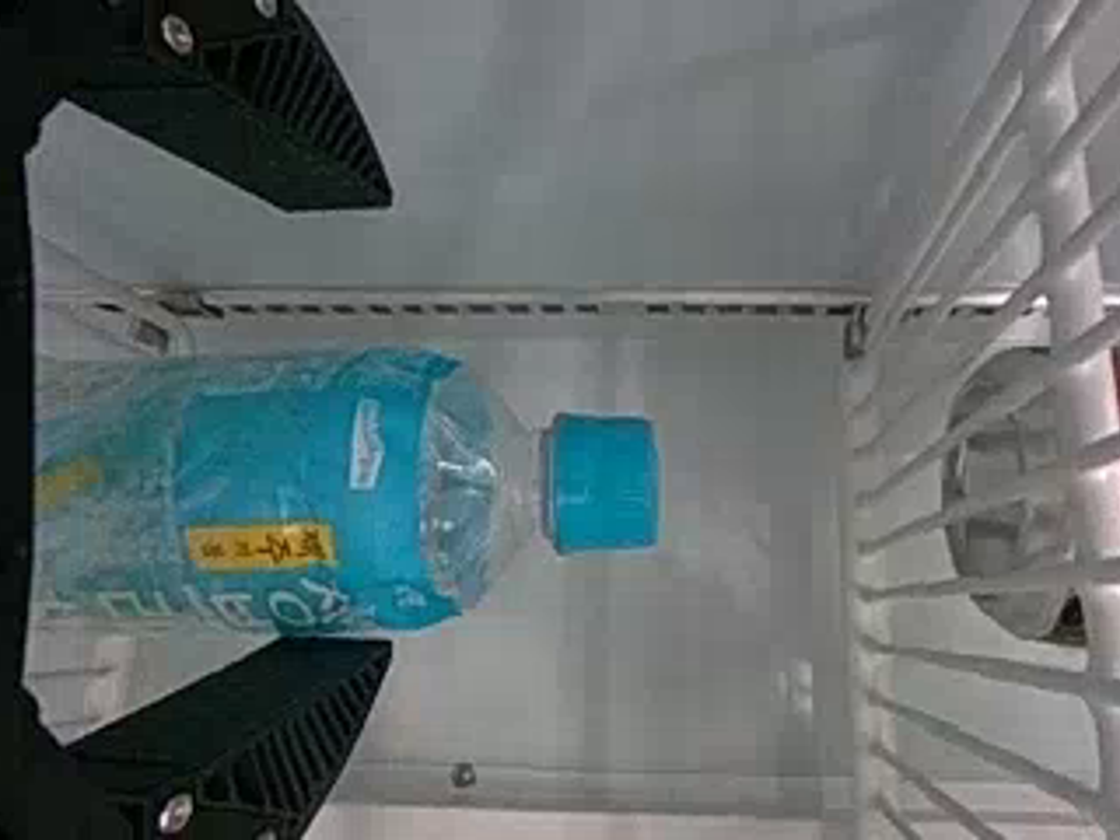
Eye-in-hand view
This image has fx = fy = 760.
Measured across, the cap comes to 2.2 centimeters.
The distance from the camera to the blue-capped bottle is 13.7 centimeters.
In the real scene, the blue-capped bottle at pixel (x=285, y=495) and the cap at pixel (x=603, y=449) are separated by 6.0 centimeters, point to point.
